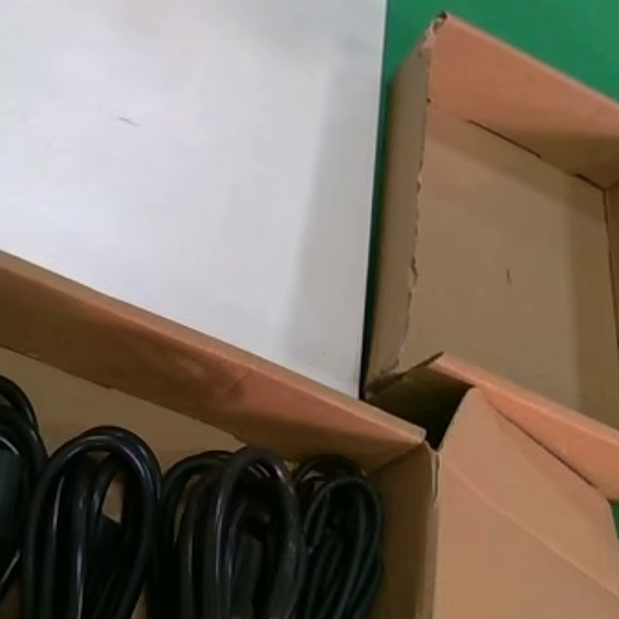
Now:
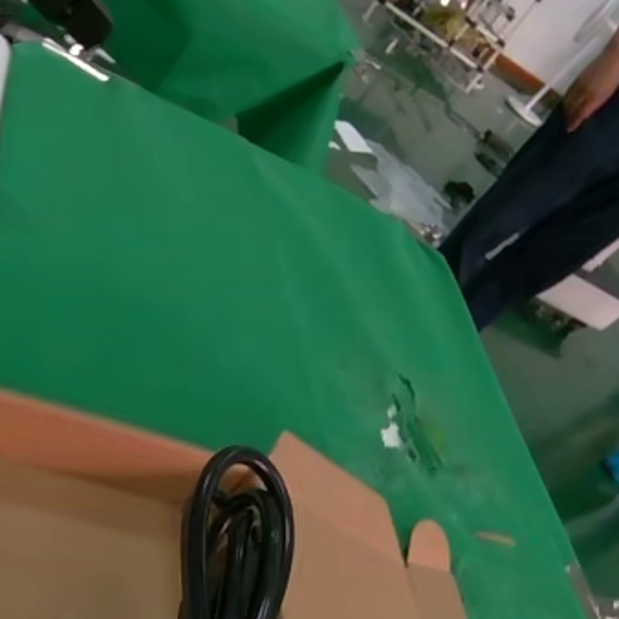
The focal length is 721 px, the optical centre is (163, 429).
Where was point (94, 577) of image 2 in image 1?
[510, 217]
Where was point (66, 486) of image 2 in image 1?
[484, 139]
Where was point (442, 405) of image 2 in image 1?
out of view
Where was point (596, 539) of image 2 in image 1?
out of view
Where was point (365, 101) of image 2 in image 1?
out of view
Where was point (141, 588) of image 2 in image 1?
[548, 237]
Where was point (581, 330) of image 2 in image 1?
out of view
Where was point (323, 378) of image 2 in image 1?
out of view
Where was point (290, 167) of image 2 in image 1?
out of view
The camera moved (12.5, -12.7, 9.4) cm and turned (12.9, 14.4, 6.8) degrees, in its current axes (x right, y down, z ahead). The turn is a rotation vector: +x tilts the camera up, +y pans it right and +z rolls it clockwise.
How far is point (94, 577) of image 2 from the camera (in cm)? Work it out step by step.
Same point in image 1: (510, 217)
Lens distortion: small
With the camera's turn undone = (510, 217) rotated by (-12.9, -14.4, -6.8) degrees = (283, 370)
Shift in y = 370 − 577 = -207 px
Pixels from centre = 370 − 429 = -59 px
Depth = (focal length × move down − pixels from centre × move ahead) ÷ shift = (721 × (-12.7) − (-59) × 9.4) ÷ (-207) = (-9156.7 − (-554.6)) ÷ (-207) = -8602.1 ÷ (-207) = 41.6 cm
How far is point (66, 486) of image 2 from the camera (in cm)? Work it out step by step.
Same point in image 1: (484, 139)
Lens distortion: small
With the camera's turn undone = (484, 139) rotated by (-12.9, -14.4, -6.8) degrees = (250, 307)
Shift in x = 250 − 66 = 184 px
Pixels from centre = 250 − 163 = 87 px
Depth = (focal length × move right − pixels from centre × move ahead) ÷ shift = (721 × 12.5 − 87 × 9.4) ÷ 184 = (9012.5 − 817.8) ÷ 184 = 8194.7 ÷ 184 = 44.5 cm
